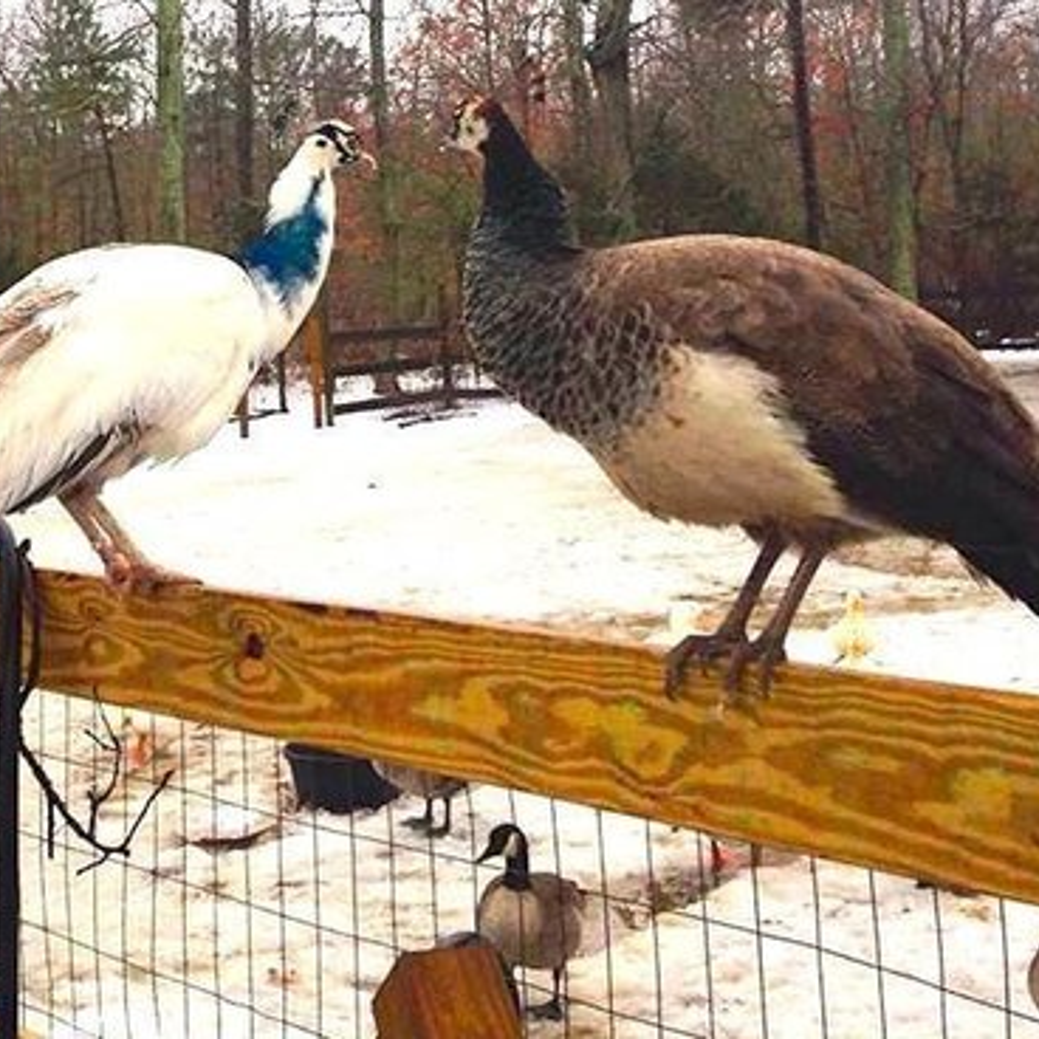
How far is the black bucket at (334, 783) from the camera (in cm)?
510.2
